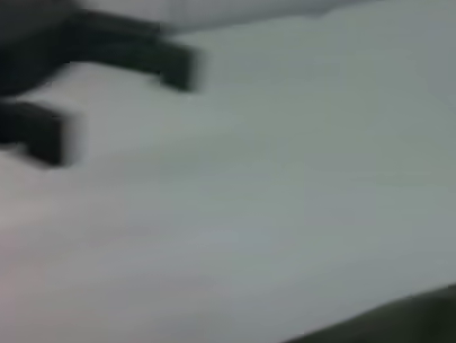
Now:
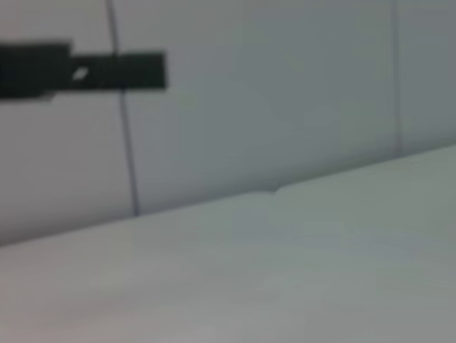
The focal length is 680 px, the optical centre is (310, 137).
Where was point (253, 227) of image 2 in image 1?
[294, 58]
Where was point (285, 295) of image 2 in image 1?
[311, 145]
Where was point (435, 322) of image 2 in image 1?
[451, 196]
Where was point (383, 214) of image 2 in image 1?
[429, 56]
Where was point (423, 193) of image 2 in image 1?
out of view
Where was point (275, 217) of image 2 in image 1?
[318, 47]
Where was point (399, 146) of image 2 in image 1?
out of view
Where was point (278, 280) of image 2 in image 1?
[308, 126]
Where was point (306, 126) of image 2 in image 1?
out of view
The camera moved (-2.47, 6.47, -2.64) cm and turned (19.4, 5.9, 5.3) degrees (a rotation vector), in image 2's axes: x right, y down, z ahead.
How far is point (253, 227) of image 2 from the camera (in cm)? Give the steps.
Match in image 1: (294, 58)
Lens distortion: small
Corrected for the turn = (294, 58) rotated by (-19.4, -5.9, -5.3) degrees = (225, 297)
Parallax in y = 297 - 227 = 70 px
Pixels from centre = 297 - 137 = 160 px
Depth = (focal length * move down - pixels from centre * move ahead) / parallax = (680 * 6.47 - 160 * (-2.64)) / 70 = (4399.6 - (-422.4)) / 70 = 4822 / 70 = 68.9 cm
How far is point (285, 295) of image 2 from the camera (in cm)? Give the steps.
Match in image 1: (311, 145)
Lens distortion: small
Corrected for the turn = (311, 145) rotated by (-19.4, -5.9, -5.3) degrees = (250, 389)
Parallax in y = 389 - 295 = 94 px
Pixels from centre = 389 - 137 = 252 px
Depth = (focal length * move down - pixels from centre * move ahead) / parallax = (680 * 6.47 - 252 * (-2.64)) / 94 = (4399.6 - (-665.28)) / 94 = 5064.88 / 94 = 53.9 cm
